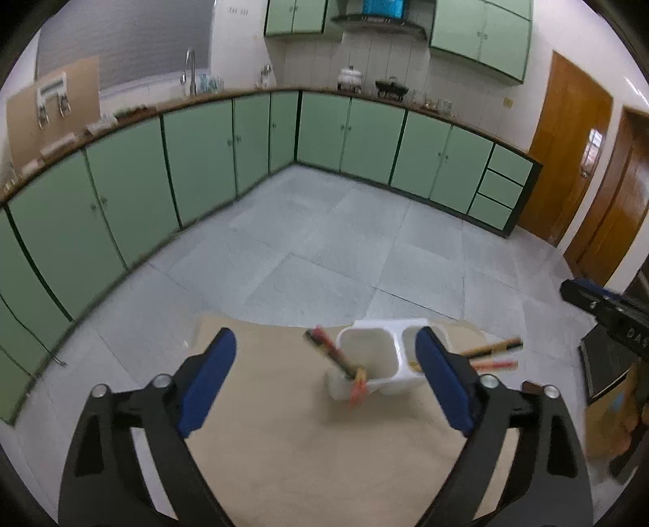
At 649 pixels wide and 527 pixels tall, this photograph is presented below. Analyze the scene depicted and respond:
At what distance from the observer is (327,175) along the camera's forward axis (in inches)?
86.67

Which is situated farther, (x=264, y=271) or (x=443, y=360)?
(x=264, y=271)

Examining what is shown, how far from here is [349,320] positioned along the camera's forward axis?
1072 millimetres

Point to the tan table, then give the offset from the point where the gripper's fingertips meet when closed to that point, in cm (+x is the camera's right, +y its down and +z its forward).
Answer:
[308,458], offset (-2.3, 23.3, 13.9)

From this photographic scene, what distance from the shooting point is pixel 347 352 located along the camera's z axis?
28.6 centimetres

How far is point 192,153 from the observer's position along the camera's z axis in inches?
45.58

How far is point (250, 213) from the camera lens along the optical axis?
160.4 cm

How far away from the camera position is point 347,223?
64.20 inches

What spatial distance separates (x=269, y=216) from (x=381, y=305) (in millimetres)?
926

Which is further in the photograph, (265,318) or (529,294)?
(529,294)

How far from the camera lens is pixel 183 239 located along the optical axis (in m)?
1.333

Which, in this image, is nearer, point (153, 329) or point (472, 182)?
point (153, 329)

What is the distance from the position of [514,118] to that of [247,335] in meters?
2.692

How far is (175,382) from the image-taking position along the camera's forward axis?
7.5cm

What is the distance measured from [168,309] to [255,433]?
0.929 meters

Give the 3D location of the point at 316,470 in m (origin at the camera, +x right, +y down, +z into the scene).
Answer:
(-0.013, 0.282, 0.257)

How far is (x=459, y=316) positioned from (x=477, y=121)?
1.890m

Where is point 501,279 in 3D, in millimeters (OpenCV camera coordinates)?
(1213, 95, 1407)
